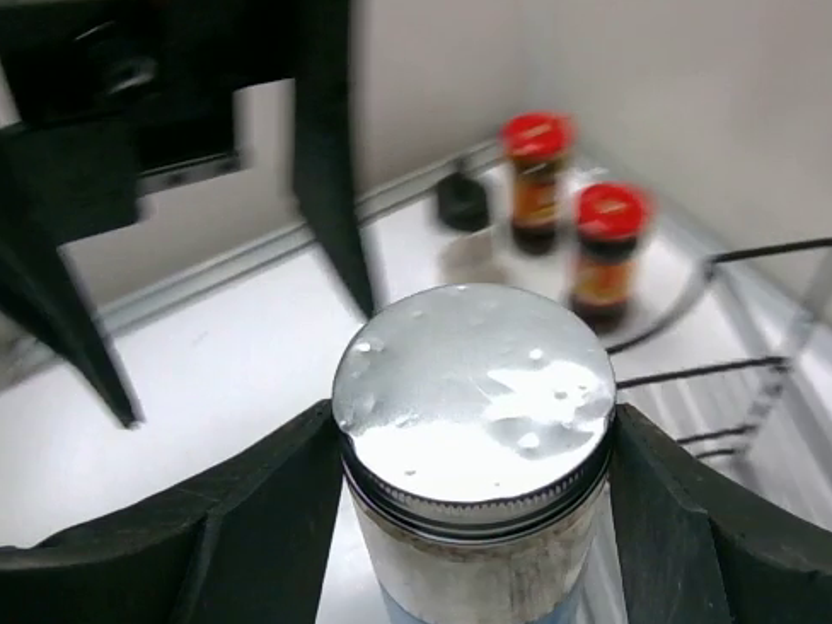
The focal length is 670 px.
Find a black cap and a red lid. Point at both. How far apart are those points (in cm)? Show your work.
Black cap: at (461, 193), depth: about 59.6 cm
Red lid: at (612, 210), depth: about 54.9 cm
Gap across the image: about 12.9 cm
Depth gap = 59.6 - 54.9 = 4.7 cm
Straight-line distance = sqrt(gap across the image^2 + depth gap^2) = sqrt(12.9^2 + 4.7^2) = 13.7 cm
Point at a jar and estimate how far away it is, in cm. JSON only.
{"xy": [537, 140], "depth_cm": 61.2}
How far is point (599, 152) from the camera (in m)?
0.852
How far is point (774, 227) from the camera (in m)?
0.664
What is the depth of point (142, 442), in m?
0.579
